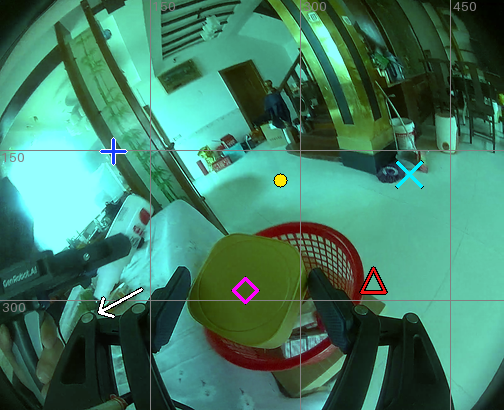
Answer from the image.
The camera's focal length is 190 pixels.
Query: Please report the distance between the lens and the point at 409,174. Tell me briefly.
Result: Around 127.7 centimetres.
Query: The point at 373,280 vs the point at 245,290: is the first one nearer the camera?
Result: No.
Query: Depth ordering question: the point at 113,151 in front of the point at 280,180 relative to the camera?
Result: Yes.
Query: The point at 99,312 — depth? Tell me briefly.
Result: I'd estimate 42.1 centimetres.
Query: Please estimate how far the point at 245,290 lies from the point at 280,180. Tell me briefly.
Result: About 235.5 centimetres apart.
